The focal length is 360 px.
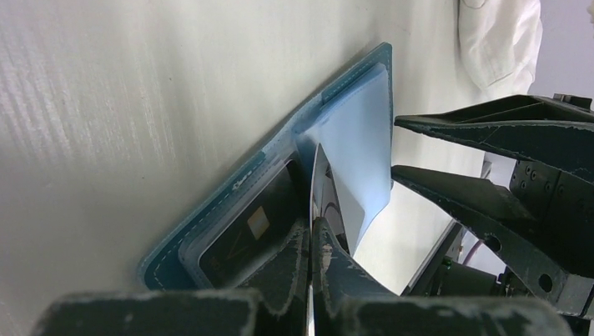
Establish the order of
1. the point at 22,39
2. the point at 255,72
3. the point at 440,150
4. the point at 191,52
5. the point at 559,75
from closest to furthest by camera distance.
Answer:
the point at 22,39 → the point at 191,52 → the point at 255,72 → the point at 440,150 → the point at 559,75

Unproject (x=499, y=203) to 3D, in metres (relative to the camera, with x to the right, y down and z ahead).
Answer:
(0.113, 0.019, 0.194)

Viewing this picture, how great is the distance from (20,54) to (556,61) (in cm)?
63.7

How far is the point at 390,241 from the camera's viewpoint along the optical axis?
276 millimetres

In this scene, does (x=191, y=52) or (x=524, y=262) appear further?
(x=524, y=262)

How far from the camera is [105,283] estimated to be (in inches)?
3.85

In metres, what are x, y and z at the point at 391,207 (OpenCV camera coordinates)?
(0.070, 0.029, 0.263)

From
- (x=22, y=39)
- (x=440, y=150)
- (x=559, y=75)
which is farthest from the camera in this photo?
(x=559, y=75)

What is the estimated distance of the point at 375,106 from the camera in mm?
177

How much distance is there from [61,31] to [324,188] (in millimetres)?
103

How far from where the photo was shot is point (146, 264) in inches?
4.01

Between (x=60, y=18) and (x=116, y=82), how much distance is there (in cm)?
1.7

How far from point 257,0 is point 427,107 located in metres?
0.20

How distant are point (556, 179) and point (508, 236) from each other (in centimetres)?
3.8

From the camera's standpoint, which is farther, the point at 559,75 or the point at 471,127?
the point at 559,75

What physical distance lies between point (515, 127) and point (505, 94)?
211 mm

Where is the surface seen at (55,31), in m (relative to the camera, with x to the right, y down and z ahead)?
(-0.051, -0.029, 0.079)

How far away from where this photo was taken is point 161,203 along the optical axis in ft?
0.35

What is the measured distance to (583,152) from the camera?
0.442 feet

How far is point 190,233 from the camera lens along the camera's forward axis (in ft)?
0.37

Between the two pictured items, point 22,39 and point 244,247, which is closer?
point 22,39

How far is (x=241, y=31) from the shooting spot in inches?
4.68

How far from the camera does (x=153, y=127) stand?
10.1 centimetres
